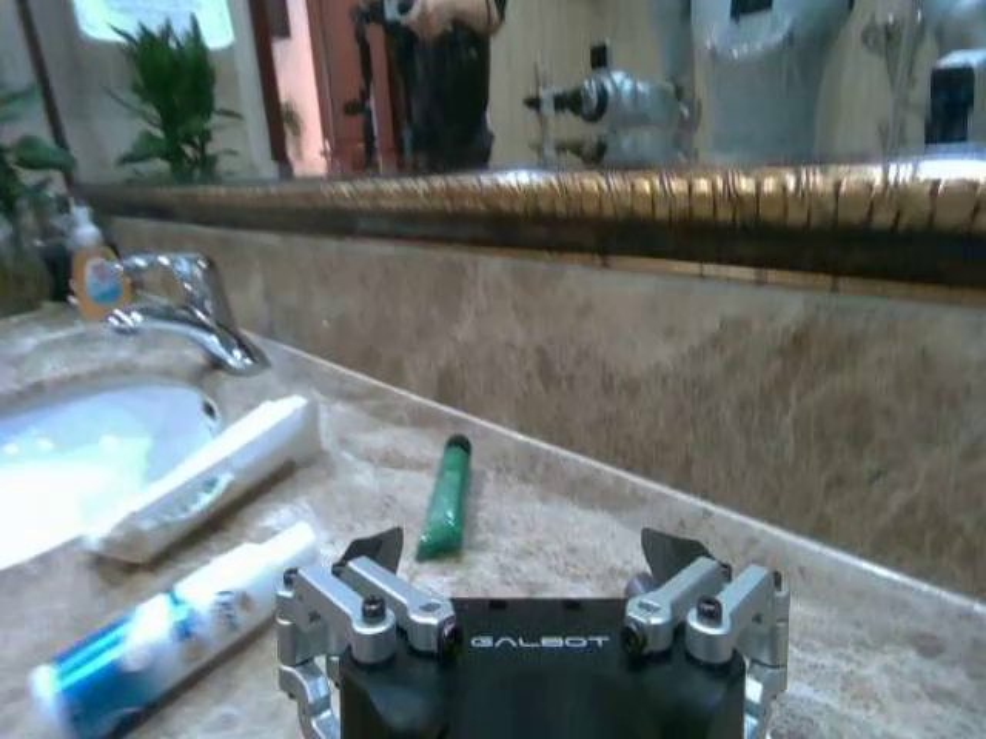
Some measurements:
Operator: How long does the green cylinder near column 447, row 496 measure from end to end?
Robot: 9.2 centimetres
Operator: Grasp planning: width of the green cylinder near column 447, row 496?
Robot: 2.9 centimetres
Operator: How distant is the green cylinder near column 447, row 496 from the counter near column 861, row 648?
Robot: 25.8 centimetres
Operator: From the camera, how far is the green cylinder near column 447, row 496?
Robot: 36.7 centimetres
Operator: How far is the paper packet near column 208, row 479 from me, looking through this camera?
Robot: 38.2 centimetres
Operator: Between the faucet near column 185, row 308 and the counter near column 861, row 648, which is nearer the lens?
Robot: the counter
